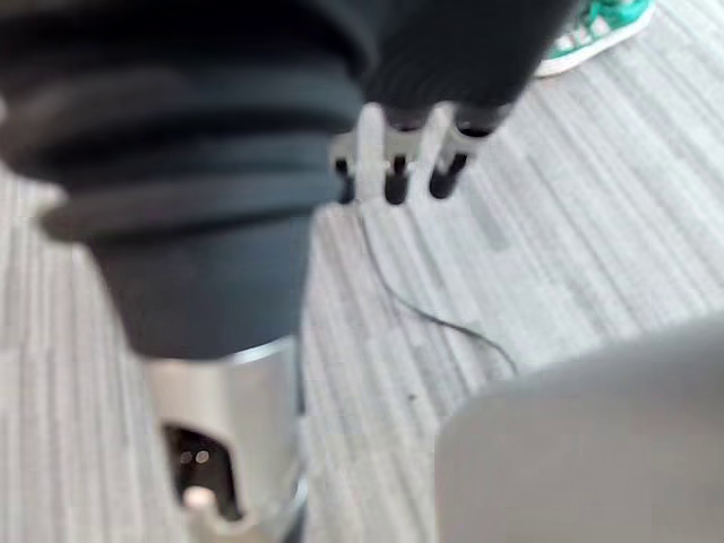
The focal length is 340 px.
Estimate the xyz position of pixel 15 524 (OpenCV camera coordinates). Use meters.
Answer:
(-0.805, 0.576, 0.786)

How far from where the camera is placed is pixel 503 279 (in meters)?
0.617

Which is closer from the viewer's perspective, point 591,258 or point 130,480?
point 591,258

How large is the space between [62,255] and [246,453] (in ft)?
4.099

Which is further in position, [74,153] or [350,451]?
[350,451]

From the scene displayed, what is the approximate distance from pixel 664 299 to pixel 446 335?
340 mm

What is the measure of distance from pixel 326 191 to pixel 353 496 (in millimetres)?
642

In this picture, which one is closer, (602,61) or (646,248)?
(646,248)

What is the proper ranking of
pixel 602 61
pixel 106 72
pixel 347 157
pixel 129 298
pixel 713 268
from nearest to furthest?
pixel 106 72
pixel 129 298
pixel 347 157
pixel 713 268
pixel 602 61

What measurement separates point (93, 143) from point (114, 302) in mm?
45

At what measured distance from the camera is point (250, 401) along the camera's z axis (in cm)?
7.2

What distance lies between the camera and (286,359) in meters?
0.071

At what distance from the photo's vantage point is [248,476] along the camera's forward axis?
82 mm

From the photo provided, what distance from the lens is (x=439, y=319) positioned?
62.7 centimetres

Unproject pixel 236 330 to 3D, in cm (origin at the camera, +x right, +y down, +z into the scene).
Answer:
(-2.3, 0.9, 6.9)

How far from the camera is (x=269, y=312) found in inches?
2.71

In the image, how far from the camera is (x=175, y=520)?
664 mm

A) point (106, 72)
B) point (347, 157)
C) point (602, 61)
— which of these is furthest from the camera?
point (602, 61)

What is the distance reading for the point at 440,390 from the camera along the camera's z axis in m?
0.589

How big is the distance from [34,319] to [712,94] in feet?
5.503

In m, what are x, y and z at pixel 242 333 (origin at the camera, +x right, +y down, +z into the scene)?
(-0.022, 0.010, 0.069)

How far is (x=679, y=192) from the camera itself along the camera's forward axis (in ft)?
1.879

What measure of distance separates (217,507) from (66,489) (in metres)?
1.021
